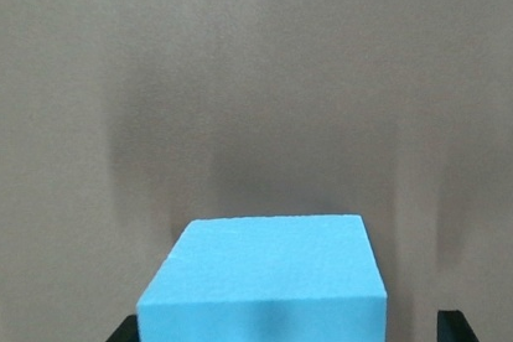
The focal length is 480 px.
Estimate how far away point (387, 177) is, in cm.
17.2
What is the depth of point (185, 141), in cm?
16.6
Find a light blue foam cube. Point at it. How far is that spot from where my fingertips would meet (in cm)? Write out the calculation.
Where the fingertips would meet: pixel (296, 320), depth ≈ 16.4 cm
Light blue foam cube: pixel (263, 310), depth ≈ 11.2 cm
Ahead = object depth − fingertip depth = 11.2 − 16.4 = -5.2 cm
Right of the fingertips ≈ -0.4 cm
Down from the fingertips ≈ -2.1 cm
Straight-line distance = √(ahead² + right² + down²) = √((-5.2)² + (-0.4)² + (-2.1)²) = 5.6 cm
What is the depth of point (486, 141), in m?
0.171
